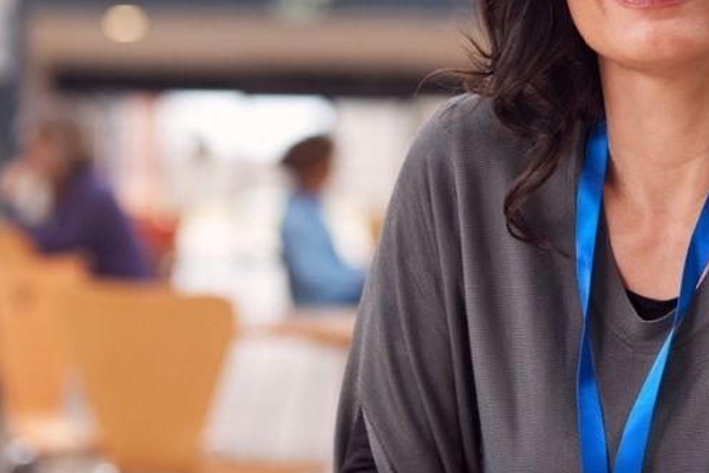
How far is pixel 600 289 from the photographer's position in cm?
159

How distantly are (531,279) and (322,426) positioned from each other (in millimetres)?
6423

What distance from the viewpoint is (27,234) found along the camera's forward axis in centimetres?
713

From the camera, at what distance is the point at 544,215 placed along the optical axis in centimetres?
164

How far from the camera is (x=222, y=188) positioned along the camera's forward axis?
22721mm

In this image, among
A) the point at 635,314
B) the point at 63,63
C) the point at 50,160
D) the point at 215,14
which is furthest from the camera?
the point at 63,63

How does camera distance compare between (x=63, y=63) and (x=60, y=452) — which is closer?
(x=60, y=452)

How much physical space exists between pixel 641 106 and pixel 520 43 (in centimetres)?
14

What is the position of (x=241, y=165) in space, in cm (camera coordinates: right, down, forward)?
(-150, -94, 2281)

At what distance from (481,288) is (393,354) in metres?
0.11

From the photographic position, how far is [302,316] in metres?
5.82

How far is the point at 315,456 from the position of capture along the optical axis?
6.72 meters

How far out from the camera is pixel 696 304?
1543 millimetres

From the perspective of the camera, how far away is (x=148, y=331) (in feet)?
12.6

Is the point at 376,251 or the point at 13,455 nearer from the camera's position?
the point at 376,251

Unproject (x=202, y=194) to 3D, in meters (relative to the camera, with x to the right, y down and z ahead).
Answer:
(-2.02, -0.56, 22.90)

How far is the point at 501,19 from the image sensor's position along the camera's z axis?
5.64 ft

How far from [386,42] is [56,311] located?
53.0ft

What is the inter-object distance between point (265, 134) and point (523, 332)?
2155 centimetres

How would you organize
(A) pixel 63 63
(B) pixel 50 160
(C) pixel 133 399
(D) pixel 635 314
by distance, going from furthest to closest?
(A) pixel 63 63, (B) pixel 50 160, (C) pixel 133 399, (D) pixel 635 314

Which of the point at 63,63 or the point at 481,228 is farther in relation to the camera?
the point at 63,63

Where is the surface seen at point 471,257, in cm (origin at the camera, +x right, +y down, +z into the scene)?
(11, 2, 164)

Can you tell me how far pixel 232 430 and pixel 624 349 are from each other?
20.8 feet
